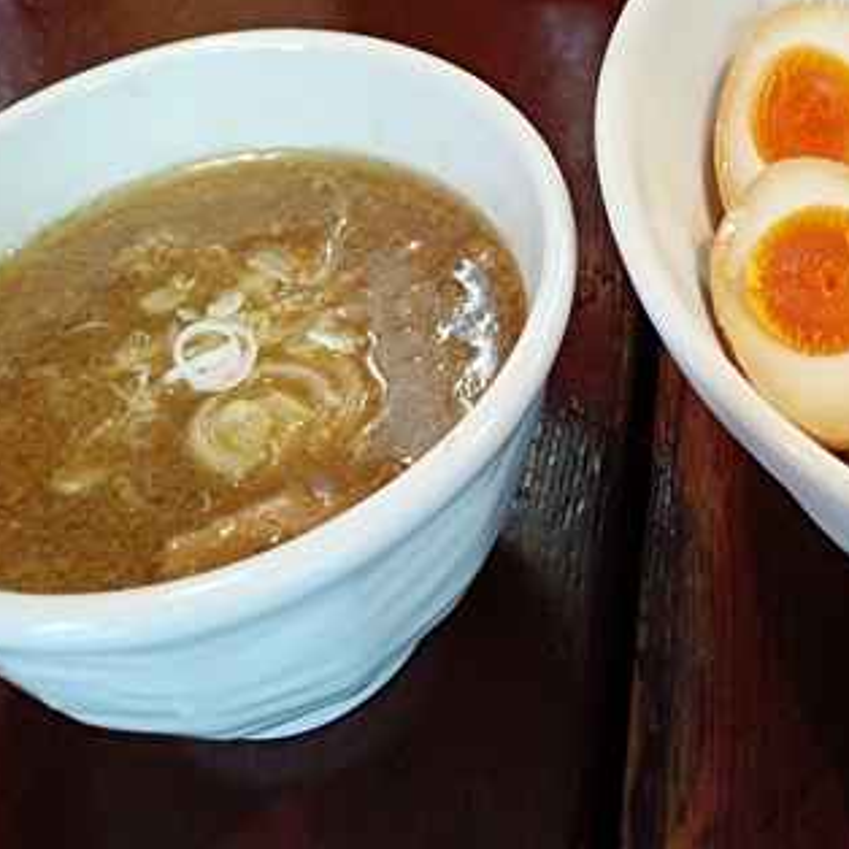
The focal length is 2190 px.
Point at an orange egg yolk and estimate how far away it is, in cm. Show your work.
Position in the image: (820, 282)
Edges: (796, 212), (844, 350)
Span in the image = sqrt((844 - 796)^2 + (350 - 212)^2) = 146 px
Real span: about 2.8 cm
Distance = focal length * real span / span in the image = 2190 * 2.8 / 146 = 42.0 cm
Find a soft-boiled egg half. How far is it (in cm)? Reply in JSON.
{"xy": [826, 298], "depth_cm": 41.3}
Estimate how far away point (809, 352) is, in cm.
40.3
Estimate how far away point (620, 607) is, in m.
0.421
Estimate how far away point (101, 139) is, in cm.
41.7
